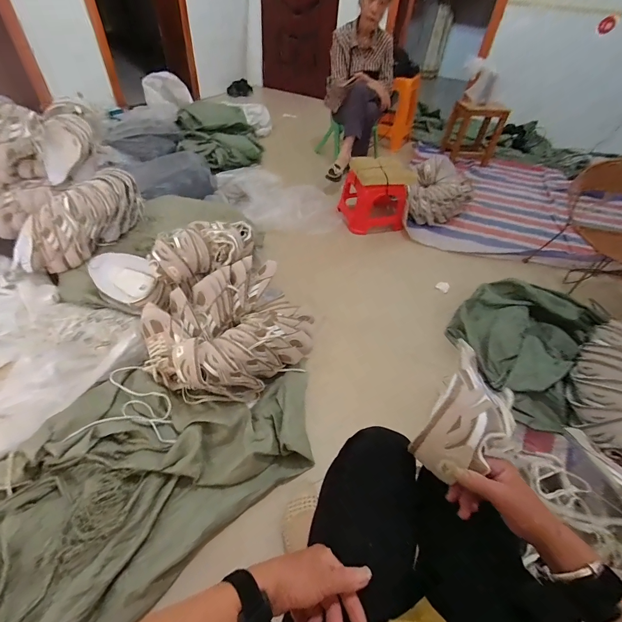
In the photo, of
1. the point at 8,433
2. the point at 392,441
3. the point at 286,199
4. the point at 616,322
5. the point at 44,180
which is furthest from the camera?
the point at 286,199

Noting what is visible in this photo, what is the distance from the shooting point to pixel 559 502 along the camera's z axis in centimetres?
62.6

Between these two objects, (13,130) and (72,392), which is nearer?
(72,392)

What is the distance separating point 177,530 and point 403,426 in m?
0.709

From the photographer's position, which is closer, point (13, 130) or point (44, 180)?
point (13, 130)

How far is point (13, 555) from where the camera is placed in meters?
0.631

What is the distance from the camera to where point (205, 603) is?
29.6 cm

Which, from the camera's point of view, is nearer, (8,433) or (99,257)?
(8,433)

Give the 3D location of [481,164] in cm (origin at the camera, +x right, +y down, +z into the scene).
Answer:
(128.7, -110.7, 239.4)

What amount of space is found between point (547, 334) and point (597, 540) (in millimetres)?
759

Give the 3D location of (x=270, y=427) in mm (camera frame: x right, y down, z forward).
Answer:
(-109, 315, 855)

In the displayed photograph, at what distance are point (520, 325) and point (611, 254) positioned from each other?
37.7 cm

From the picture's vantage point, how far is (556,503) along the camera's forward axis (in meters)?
0.629

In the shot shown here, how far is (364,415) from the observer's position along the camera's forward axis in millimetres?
1101

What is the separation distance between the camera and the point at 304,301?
1796 mm

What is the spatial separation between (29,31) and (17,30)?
0.175 feet

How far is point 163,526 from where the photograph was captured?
0.713 m

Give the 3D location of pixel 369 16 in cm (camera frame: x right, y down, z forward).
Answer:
(29.6, -148.0, 159.1)

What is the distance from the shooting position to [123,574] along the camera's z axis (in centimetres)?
63.8

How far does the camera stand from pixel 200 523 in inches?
28.44

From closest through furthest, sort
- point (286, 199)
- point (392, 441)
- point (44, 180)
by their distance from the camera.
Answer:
point (392, 441)
point (44, 180)
point (286, 199)

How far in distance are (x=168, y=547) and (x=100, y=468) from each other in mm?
244

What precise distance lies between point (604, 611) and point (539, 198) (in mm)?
2564
